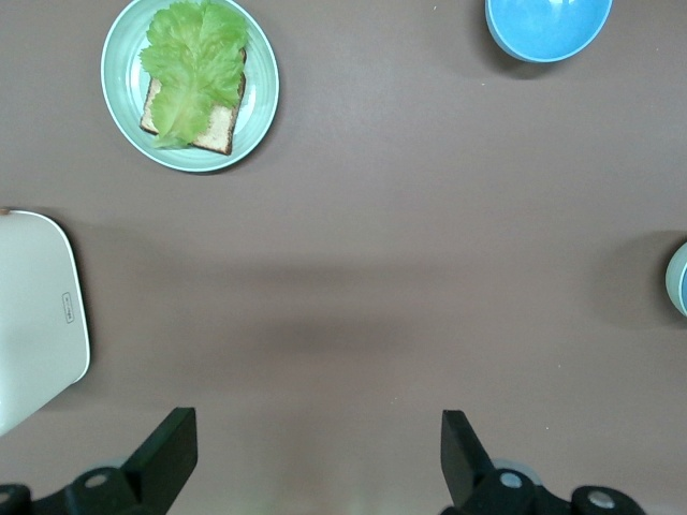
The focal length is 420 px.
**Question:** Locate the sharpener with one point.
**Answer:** Not in view

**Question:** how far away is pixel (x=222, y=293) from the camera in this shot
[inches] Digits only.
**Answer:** 21.6

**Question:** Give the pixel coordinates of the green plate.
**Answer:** (x=118, y=97)

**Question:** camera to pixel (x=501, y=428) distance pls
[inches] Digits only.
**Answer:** 23.7

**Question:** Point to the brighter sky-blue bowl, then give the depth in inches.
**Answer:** (x=547, y=24), 19.0 inches

